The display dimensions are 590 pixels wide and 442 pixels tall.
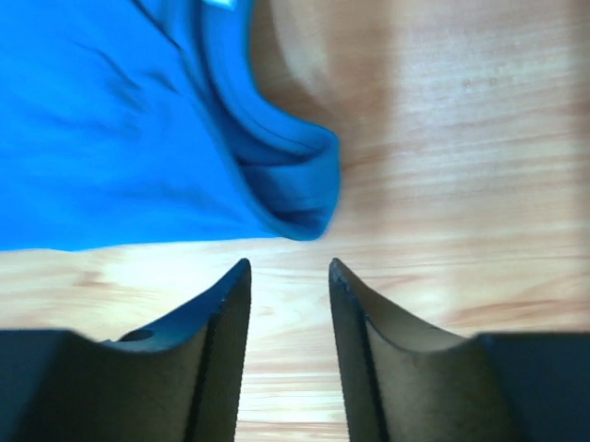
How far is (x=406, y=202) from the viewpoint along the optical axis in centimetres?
16.0

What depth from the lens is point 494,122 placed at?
138 mm

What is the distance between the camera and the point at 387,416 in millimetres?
65

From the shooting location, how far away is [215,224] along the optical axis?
0.167 meters

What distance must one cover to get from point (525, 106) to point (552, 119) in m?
0.012

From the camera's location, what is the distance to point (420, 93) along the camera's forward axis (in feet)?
0.453

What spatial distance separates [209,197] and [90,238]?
0.242ft

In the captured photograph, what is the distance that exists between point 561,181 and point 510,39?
0.198 feet

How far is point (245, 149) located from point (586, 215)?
0.144 m

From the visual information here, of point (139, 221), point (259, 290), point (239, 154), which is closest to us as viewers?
point (239, 154)

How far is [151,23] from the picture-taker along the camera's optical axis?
13.1cm

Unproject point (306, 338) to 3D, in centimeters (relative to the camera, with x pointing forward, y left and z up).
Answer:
(21.0, -0.6, -6.7)

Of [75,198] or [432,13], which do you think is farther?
[75,198]

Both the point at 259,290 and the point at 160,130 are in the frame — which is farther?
the point at 259,290

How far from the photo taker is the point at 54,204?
0.597 feet

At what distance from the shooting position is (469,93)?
5.33 inches

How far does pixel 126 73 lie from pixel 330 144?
0.087m

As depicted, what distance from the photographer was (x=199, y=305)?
97 millimetres

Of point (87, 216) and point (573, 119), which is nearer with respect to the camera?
point (573, 119)

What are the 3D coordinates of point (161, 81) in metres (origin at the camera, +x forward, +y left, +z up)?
(0.143, 0.053, 0.055)

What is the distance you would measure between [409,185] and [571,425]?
0.436ft

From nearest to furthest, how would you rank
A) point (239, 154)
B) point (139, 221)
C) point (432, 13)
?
point (432, 13)
point (239, 154)
point (139, 221)

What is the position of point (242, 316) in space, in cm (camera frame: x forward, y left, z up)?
(11.8, 1.7, -3.1)
